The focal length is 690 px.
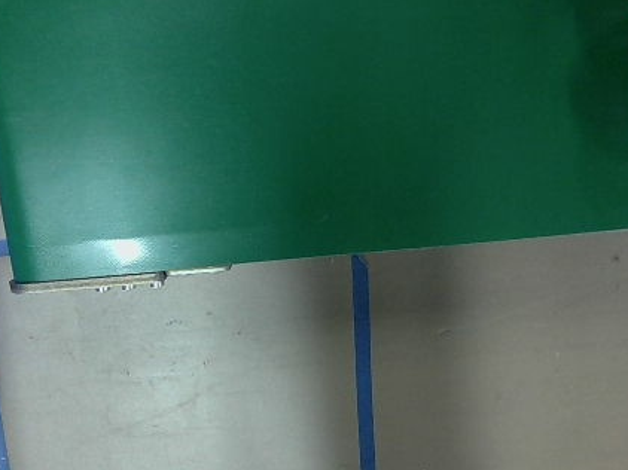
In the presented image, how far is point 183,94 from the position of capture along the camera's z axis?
33.9 centimetres

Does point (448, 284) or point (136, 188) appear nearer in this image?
point (136, 188)

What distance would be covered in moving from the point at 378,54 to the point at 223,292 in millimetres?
173

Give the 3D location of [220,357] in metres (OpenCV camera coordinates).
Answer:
(-0.059, 0.078, 0.433)

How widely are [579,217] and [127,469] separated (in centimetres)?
31.6

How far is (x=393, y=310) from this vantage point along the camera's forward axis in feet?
1.426

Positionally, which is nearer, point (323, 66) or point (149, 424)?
point (323, 66)

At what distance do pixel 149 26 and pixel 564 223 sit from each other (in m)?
0.227

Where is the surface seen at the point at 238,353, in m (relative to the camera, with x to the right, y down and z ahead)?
(-0.048, 0.075, 0.433)

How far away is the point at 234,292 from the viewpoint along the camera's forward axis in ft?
1.400

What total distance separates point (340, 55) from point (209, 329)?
0.616ft

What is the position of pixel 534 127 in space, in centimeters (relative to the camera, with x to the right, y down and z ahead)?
(10.9, -5.3, 35.1)

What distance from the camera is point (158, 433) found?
0.438m

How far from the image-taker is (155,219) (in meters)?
0.346

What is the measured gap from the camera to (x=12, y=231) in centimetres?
34.4

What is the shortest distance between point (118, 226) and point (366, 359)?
0.182 meters

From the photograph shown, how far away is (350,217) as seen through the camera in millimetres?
351

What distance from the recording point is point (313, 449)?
44.6cm

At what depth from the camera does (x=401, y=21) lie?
0.340 metres

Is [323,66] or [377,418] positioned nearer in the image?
[323,66]

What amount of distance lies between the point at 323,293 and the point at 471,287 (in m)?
0.093
